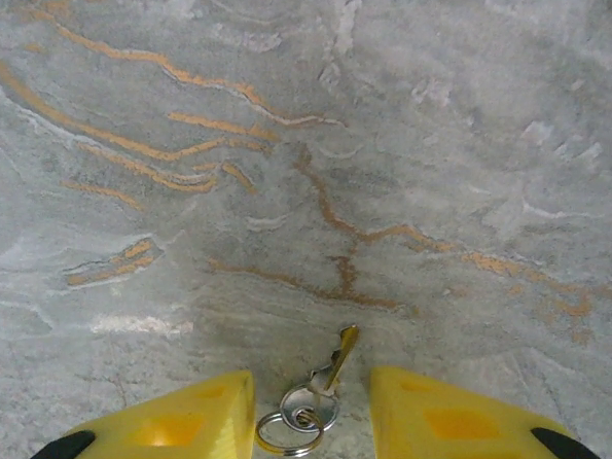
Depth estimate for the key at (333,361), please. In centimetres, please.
around 9.3cm
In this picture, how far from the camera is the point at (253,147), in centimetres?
around 8.3cm
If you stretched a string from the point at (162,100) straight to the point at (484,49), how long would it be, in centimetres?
around 6.4cm
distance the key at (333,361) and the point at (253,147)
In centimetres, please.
around 5.2cm
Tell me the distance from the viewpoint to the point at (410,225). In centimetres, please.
around 8.5cm
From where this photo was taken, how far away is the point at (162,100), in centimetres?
around 8.2cm
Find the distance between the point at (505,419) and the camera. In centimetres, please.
around 6.5cm
